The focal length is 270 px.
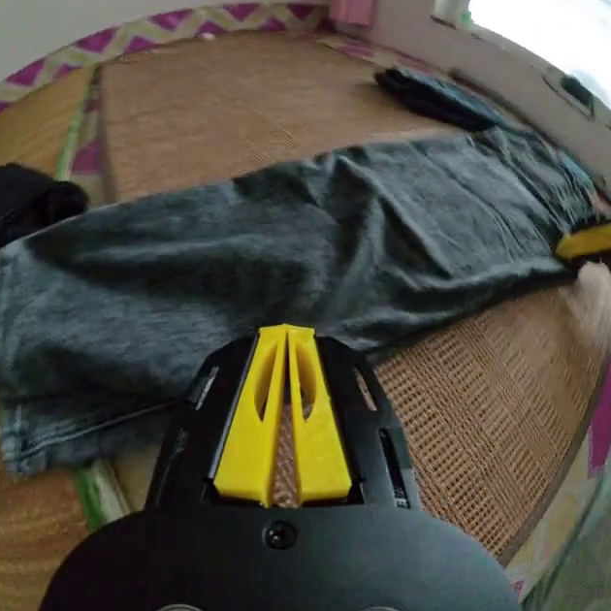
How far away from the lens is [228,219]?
0.27 meters

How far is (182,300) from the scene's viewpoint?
21.6 centimetres

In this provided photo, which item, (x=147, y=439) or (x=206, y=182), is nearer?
(x=147, y=439)

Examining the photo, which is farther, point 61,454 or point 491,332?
point 491,332

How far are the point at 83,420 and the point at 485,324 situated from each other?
1.224 ft

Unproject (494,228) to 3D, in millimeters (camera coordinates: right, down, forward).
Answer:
(268, -113, 330)

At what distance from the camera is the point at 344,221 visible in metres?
0.29

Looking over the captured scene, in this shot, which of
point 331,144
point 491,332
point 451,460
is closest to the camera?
point 451,460

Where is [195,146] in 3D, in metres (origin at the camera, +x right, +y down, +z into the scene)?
(-0.155, -0.231, 0.340)

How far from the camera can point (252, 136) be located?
1.197 ft

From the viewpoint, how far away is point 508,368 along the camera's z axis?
0.23 meters

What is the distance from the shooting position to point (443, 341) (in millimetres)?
237

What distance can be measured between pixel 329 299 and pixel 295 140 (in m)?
0.28

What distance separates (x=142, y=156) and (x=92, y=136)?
20.4cm

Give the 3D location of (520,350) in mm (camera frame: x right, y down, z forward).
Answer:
(237, 45, 245)

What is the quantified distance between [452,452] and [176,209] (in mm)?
343

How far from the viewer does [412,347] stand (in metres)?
0.23

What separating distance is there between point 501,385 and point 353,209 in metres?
0.24

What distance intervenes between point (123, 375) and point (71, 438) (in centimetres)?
6.6

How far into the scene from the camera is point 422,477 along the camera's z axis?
0.17m

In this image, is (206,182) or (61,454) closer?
(61,454)

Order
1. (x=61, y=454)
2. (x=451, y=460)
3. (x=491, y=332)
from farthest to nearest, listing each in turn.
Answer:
(x=491, y=332), (x=451, y=460), (x=61, y=454)

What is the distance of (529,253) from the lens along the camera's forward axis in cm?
32.0
